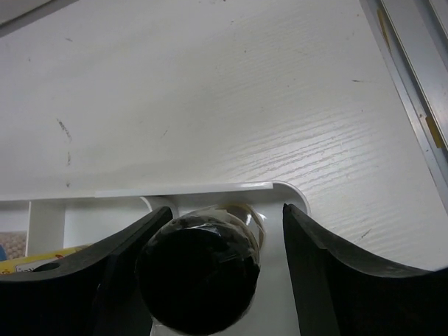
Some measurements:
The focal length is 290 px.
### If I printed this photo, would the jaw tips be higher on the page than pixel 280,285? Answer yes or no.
Yes.

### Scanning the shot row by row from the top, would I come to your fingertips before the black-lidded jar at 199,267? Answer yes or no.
Yes.

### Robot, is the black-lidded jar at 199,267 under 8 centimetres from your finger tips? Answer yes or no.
Yes.

